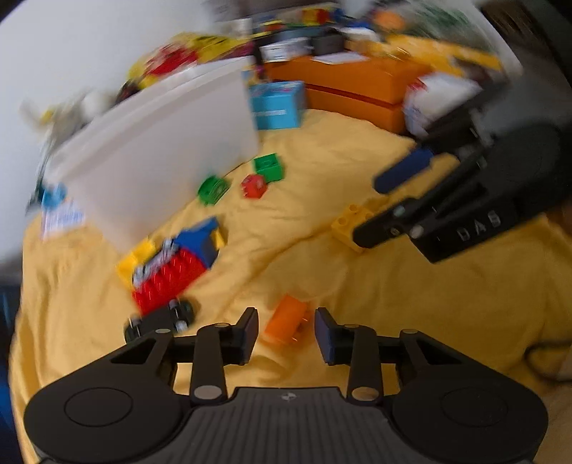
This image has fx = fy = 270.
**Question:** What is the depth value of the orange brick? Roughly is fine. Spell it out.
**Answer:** eighteen centimetres

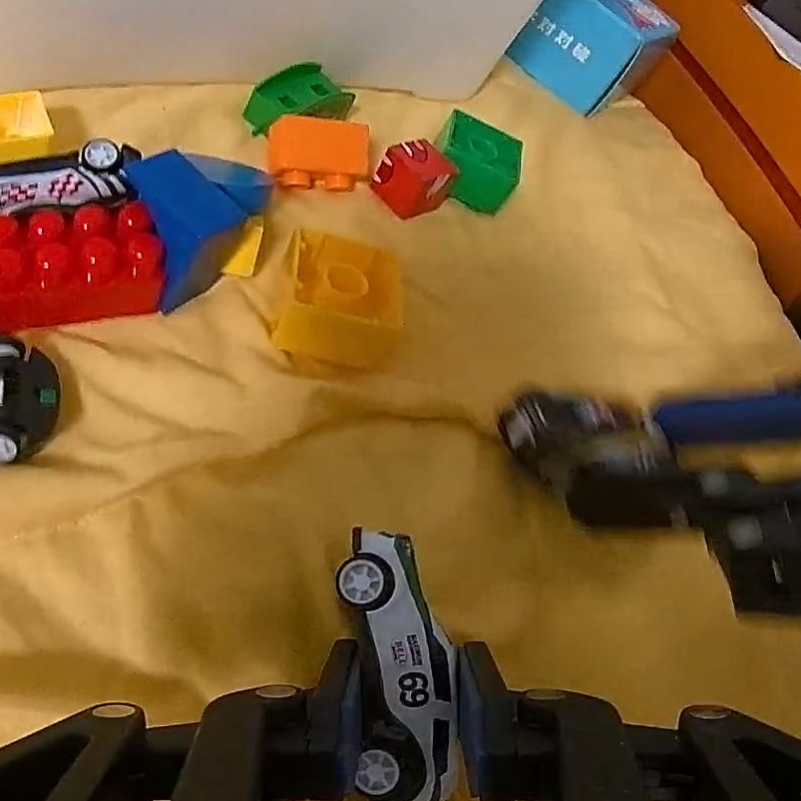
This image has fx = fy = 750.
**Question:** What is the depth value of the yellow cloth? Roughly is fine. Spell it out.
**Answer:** fifteen centimetres

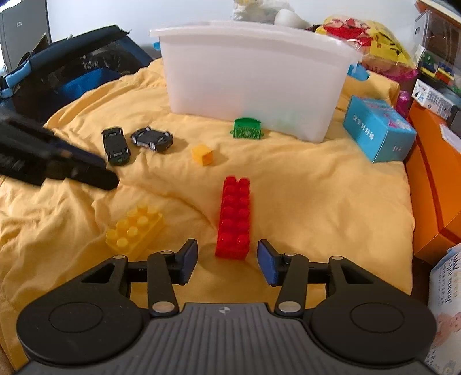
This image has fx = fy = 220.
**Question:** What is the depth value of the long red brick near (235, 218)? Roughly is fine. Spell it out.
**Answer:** seventeen centimetres

